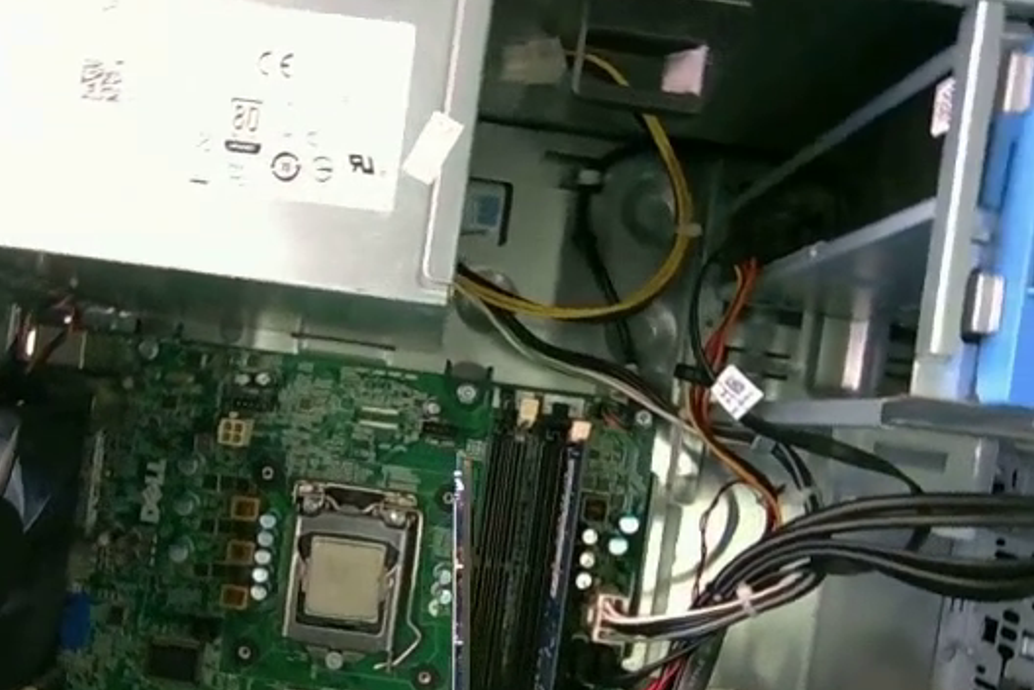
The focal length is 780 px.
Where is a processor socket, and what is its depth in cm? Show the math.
Position in the image: (355, 538)
Edges: (338, 650), (361, 489)
Size in the image = sqrt((361 - 338)^2 + (650 - 489)^2) = 163 px
True size: about 6.6 cm
Distance from the camera = focal length * true size / size in the image = 780 * 6.6 / 163 = 31.6 cm
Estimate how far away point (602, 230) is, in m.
0.325
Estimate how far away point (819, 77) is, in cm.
22.3
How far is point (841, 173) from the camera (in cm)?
23.3
